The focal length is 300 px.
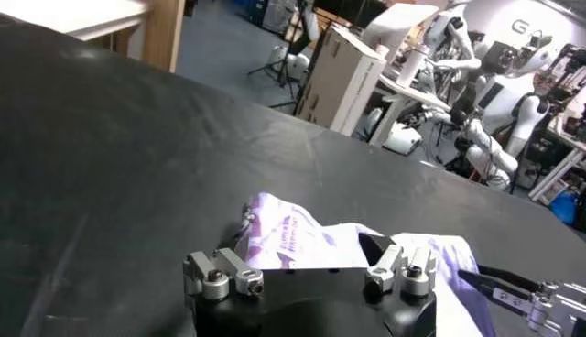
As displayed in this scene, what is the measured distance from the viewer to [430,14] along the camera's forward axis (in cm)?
213.7

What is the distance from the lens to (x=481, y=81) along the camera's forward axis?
6.505ft

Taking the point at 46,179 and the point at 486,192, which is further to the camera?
the point at 486,192

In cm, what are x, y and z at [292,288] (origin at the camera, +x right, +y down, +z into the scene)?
(-0.1, 6.2, 15.7)

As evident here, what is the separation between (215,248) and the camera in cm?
28.3

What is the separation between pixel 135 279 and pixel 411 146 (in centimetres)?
297.1

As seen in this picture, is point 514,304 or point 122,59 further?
point 122,59

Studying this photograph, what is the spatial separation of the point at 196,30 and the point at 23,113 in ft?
13.540

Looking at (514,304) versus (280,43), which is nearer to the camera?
(514,304)

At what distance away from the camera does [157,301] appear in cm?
22.3

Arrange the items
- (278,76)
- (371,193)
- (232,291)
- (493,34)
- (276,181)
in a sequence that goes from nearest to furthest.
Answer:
(232,291) → (276,181) → (371,193) → (278,76) → (493,34)

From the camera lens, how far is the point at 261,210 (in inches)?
10.64

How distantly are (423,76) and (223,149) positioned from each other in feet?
8.263

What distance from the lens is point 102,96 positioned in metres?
0.416

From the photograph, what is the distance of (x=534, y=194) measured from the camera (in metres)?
3.388

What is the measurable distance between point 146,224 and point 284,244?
131mm

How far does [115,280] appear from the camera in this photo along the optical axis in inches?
8.82

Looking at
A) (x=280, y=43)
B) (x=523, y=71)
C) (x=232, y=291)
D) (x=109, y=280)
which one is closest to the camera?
(x=232, y=291)

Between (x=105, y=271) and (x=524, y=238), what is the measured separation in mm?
674

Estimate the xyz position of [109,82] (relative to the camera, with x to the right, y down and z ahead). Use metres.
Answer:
(-0.279, -0.131, 0.452)

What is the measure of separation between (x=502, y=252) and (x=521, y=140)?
157.7cm

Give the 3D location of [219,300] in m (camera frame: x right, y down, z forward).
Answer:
(-0.037, 0.065, 0.149)

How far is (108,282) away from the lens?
0.221 meters
